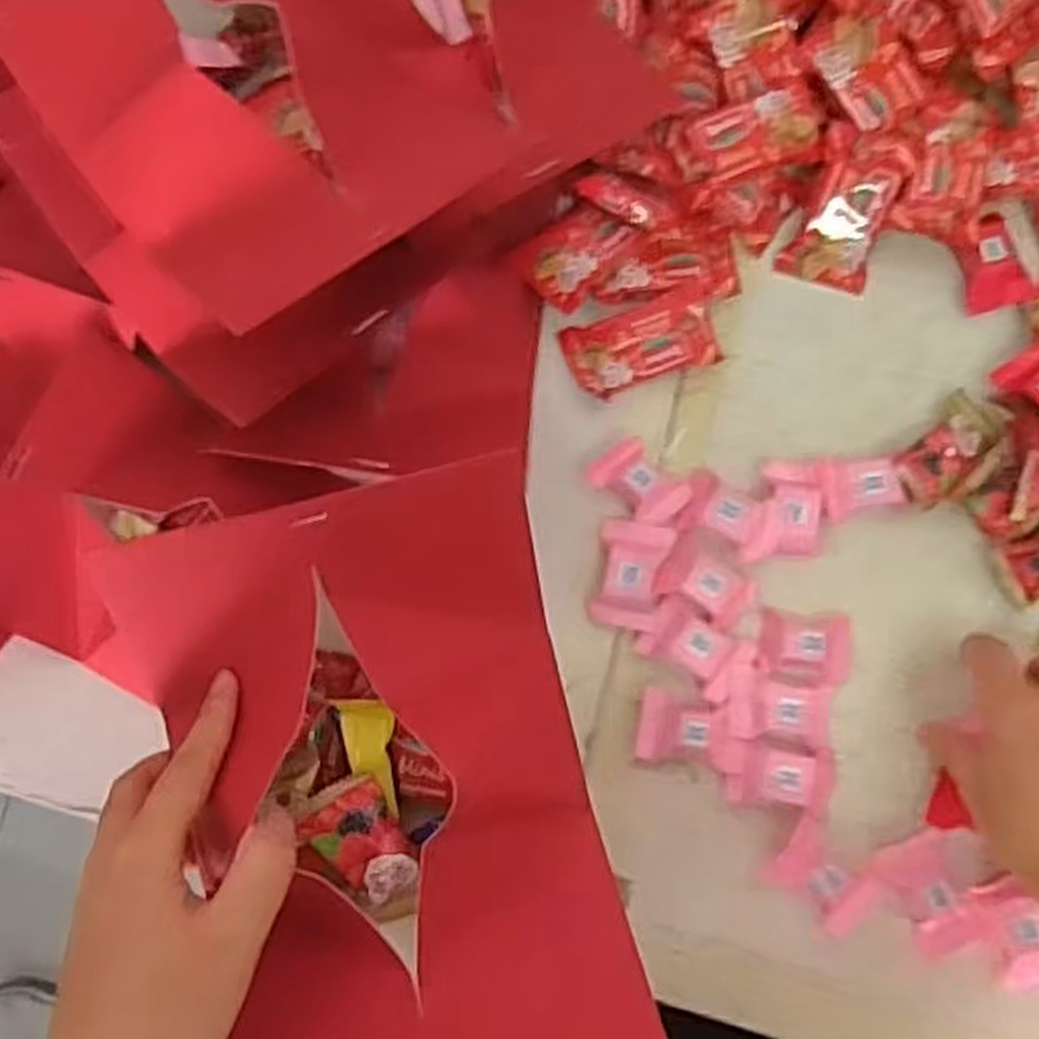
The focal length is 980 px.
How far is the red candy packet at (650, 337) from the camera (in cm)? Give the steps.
Opposite edges: (566, 366), (713, 318)
Real size ~ 8.3 cm
Size in pixels = sqrt((713 - 566)**2 + (366 - 318)**2) = 155 px
Depth = focal length * real size / size in pixels = 980 * 8.3 / 155 = 52.5 cm
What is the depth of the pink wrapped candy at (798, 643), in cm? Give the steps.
Opposite edges: (758, 647), (850, 647)
Real size ~ 4.7 cm
Size in pixels = 850 - 758 = 92 px
Depth = focal length * real size / size in pixels = 980 * 4.7 / 92 = 50.1 cm
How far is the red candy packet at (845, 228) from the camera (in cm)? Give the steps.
Opposite edges: (867, 162), (821, 288)
Real size ~ 7.2 cm
Size in pixels = sqrt((867 - 821)**2 + (288 - 162)**2) = 134 px
Depth = focal length * real size / size in pixels = 980 * 7.2 / 134 = 52.7 cm
